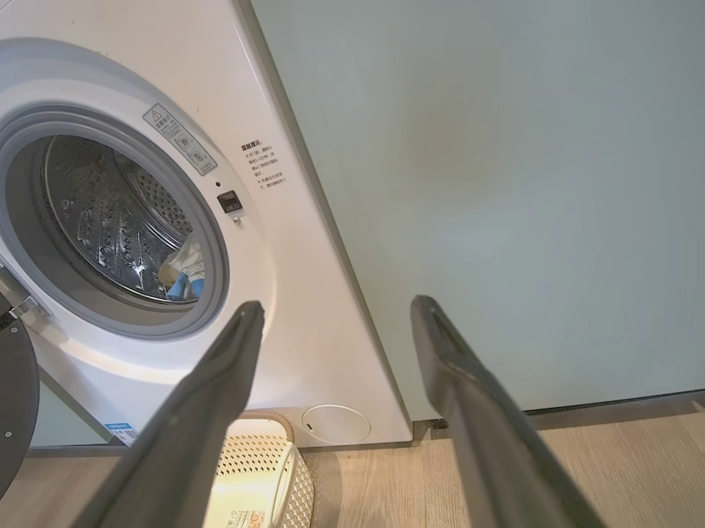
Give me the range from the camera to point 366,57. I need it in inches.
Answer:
11.3in
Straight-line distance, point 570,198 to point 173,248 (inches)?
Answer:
27.9in
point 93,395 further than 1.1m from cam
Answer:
no
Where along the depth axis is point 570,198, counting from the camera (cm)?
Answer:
33.8cm
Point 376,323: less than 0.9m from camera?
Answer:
yes
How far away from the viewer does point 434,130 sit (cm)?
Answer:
31.4cm
